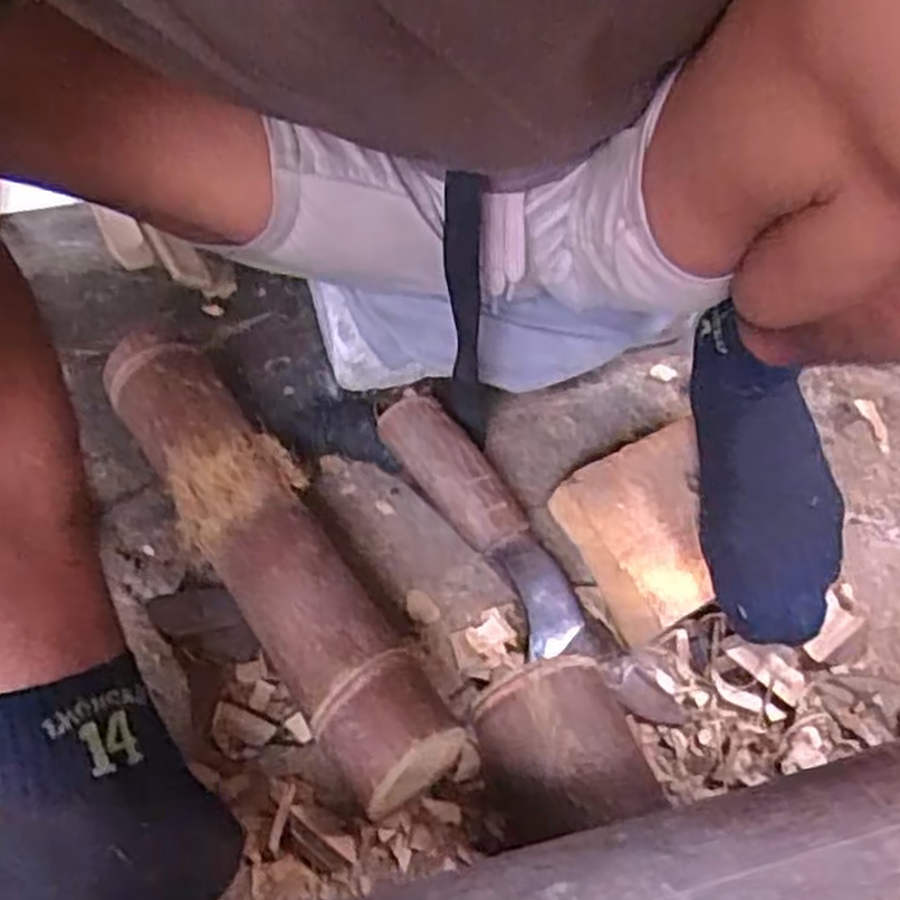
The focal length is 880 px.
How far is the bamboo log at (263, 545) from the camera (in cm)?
55.4
